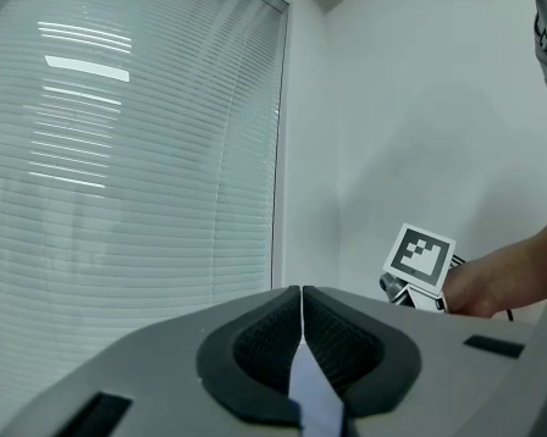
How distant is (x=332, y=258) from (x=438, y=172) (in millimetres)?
454

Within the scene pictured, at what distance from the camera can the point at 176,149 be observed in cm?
40.3

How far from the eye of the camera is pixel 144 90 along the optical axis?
0.350 m

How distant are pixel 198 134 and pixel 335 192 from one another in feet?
1.697

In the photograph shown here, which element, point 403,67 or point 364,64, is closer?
point 403,67

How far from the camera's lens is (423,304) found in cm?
15.9

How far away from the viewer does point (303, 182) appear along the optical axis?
59.8 centimetres

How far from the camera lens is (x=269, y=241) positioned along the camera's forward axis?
52.2cm

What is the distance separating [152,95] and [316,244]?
64.5 centimetres

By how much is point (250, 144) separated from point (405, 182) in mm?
501

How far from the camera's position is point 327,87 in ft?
2.428

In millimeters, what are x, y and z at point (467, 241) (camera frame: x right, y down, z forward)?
(503, 77, 336)

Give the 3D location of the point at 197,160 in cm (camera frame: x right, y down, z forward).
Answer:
(-19.2, -14.0, 43.2)

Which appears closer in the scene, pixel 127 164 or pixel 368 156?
pixel 127 164

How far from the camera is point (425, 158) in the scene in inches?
17.08

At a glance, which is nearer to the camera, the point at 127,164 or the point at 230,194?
the point at 127,164

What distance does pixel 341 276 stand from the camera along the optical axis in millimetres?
659

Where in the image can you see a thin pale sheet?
[315,419]
